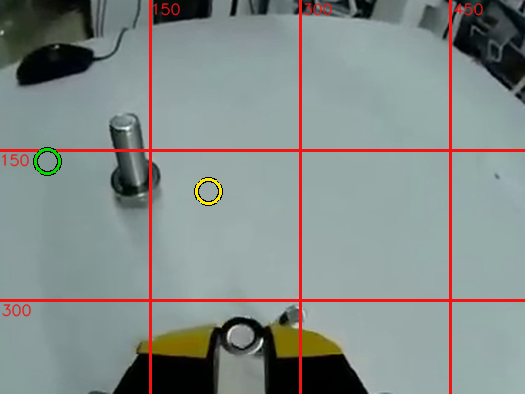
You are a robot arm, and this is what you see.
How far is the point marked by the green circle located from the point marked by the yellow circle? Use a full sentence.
The actual distance between the point marked by the green circle and the point marked by the yellow circle is close to 15.0 cm.
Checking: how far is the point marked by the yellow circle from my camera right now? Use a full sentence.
Along the camera's viewing axis, the point marked by the yellow circle is 22.5 cm out.
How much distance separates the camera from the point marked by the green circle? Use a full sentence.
The distance between the lens and the point marked by the green circle is 21.5 cm.
